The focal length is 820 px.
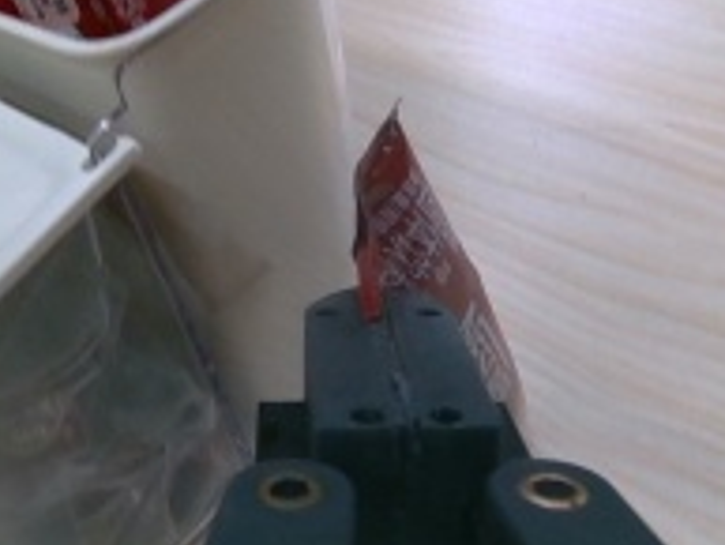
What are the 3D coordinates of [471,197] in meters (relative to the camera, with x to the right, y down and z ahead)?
(0.038, -0.026, 0.296)

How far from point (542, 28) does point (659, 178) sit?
0.338 ft

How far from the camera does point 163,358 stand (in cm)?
17.7

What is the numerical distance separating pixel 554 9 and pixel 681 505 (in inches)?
9.25

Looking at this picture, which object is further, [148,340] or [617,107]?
[617,107]

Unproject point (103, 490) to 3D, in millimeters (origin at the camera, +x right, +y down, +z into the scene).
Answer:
(-59, 50, 180)

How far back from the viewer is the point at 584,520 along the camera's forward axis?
69 mm

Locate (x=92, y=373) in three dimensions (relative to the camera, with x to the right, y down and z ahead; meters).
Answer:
(-0.056, 0.021, 0.164)

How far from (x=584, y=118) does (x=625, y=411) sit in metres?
0.130

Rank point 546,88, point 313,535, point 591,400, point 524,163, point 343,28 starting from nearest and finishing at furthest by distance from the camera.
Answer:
point 313,535 → point 591,400 → point 524,163 → point 546,88 → point 343,28

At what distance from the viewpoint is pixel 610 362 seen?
24.3cm

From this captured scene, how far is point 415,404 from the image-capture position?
0.292 feet

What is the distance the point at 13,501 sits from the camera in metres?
0.167

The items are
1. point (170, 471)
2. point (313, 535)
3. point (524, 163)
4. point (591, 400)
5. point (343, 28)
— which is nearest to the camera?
point (313, 535)

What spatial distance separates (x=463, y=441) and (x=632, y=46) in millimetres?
297

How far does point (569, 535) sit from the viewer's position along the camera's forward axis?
0.220 ft

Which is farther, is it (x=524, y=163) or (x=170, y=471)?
(x=524, y=163)

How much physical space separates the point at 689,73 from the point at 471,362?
10.61 inches

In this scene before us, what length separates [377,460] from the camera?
8.4cm

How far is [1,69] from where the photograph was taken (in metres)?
0.157

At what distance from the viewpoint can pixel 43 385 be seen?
0.156 meters

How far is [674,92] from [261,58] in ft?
0.703

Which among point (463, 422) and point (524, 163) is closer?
point (463, 422)
